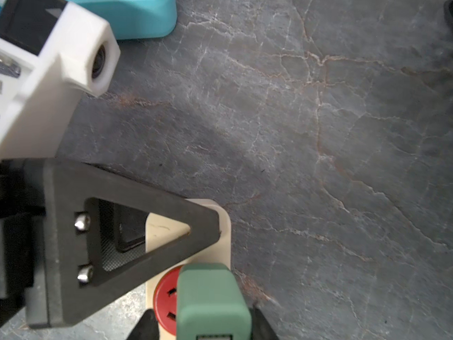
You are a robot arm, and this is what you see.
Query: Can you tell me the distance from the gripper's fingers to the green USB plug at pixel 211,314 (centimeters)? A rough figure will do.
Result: around 2 cm
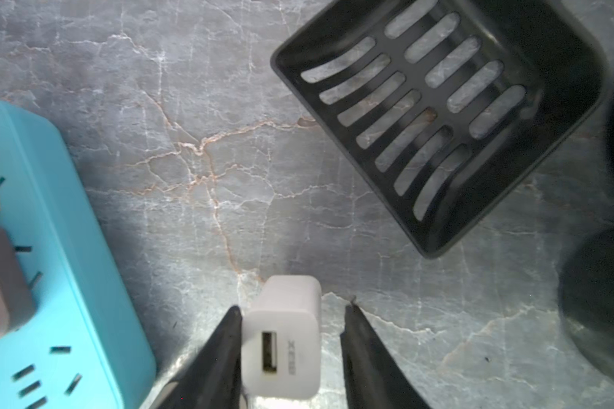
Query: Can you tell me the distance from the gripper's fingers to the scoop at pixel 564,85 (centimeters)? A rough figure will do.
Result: around 15 cm
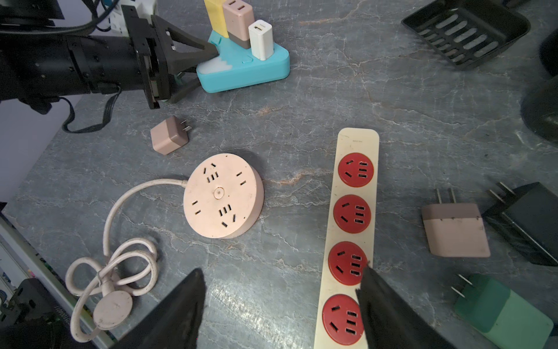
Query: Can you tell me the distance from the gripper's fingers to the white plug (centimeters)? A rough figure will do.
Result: around 26 cm
